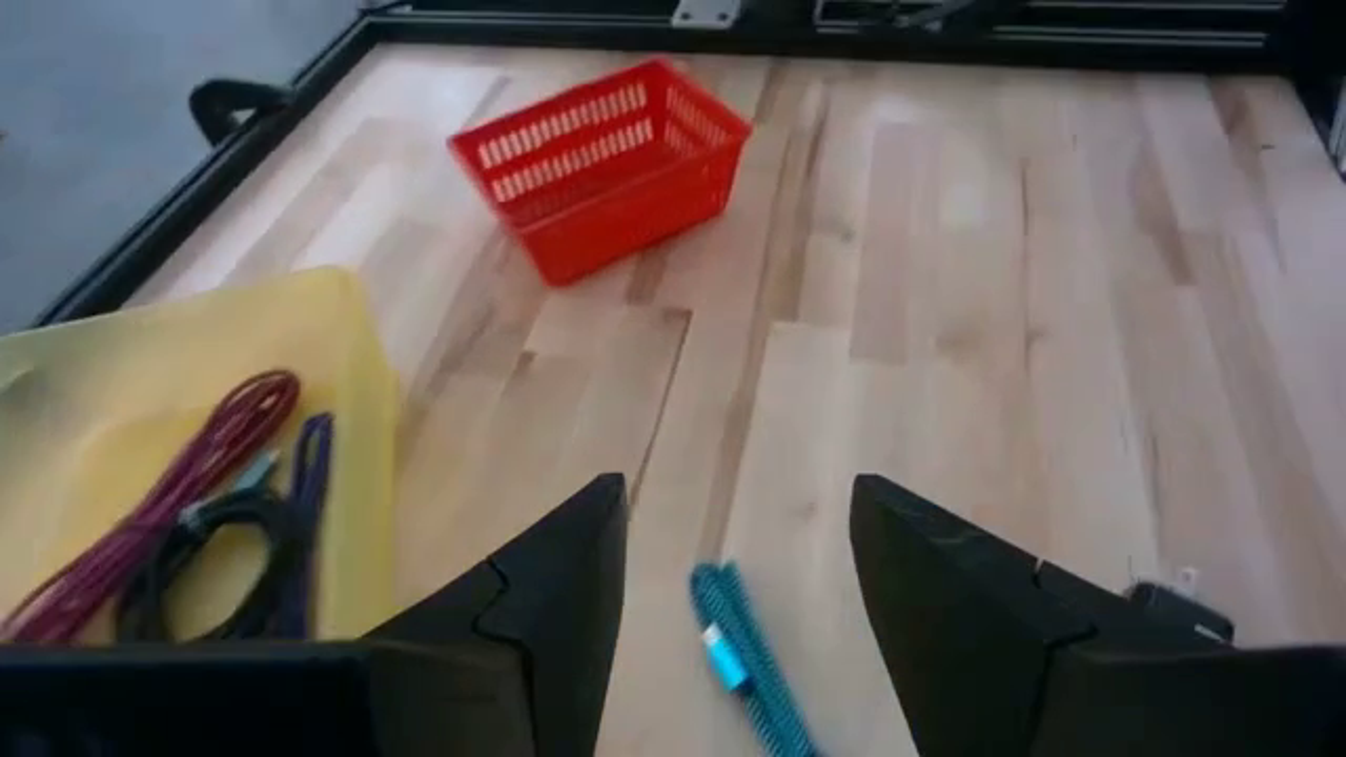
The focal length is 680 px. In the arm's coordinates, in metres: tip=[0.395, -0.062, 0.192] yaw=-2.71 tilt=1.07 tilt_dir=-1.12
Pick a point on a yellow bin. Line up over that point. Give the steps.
Yellow bin: at (114, 379)
Where the gripper would land: below the picture
Gap right in the picture: about -0.311 m
Gap up in the picture: about 0.175 m
Picture right, in the arm's axes = (cos(yaw), sin(yaw)) = (cos(-2.71), sin(-2.71)) = (-0.908, -0.418)
Picture up, in the arm's axes = (-sin(yaw), cos(yaw)) = (0.418, -0.908)
Move = gap right * picture right + gap up * picture up = -0.311 * (-0.908, -0.418) + 0.175 * (0.418, -0.908) = (0.356, -0.029) m
Goal = tip + move = (0.395, -0.062) + (0.356, -0.029) = (0.751, -0.091) m
Distance to move = sqrt(0.356^2 + (-0.029)^2) = 0.357 m
Lined up to begin with (within 0.02 m)? 0.357 >= 0.02, so no
